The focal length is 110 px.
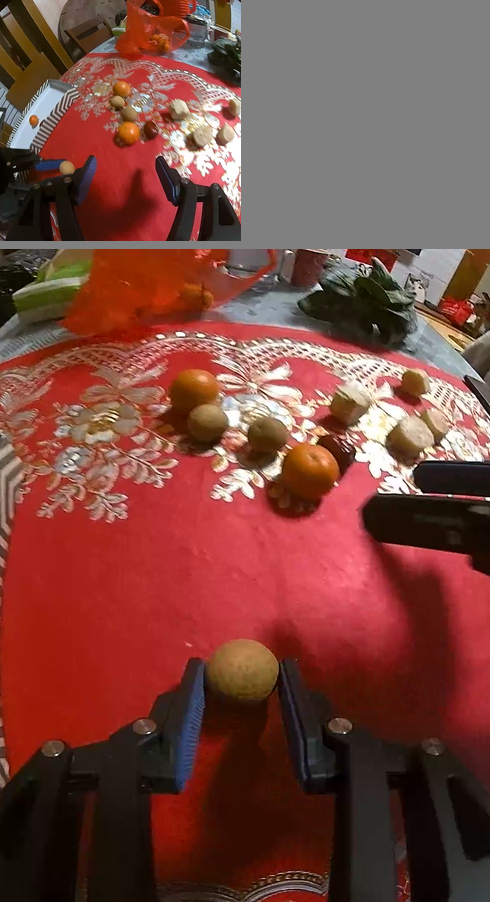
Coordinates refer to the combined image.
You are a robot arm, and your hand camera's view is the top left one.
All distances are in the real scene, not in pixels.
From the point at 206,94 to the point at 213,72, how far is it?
9.8 cm

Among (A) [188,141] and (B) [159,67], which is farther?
(B) [159,67]

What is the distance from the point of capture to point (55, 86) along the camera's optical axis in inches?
14.29

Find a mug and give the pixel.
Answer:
(220, 34)

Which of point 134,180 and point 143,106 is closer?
point 134,180

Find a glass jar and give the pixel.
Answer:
(197,35)

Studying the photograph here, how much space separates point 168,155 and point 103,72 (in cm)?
26.8

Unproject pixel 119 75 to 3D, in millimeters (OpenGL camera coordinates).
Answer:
(-4, 113, -271)

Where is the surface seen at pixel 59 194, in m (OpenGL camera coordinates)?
(-0.042, -0.048, -0.055)

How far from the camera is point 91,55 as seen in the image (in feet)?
1.346

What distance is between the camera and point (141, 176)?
0.143 metres

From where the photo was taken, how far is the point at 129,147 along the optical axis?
171 mm

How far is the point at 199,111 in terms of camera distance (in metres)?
0.162

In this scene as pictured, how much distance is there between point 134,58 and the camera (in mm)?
295

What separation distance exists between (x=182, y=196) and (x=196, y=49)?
427 mm

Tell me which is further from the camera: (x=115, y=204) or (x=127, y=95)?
(x=127, y=95)

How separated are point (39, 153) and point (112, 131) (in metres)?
0.207

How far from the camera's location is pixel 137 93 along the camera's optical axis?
222mm

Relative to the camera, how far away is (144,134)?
173 millimetres
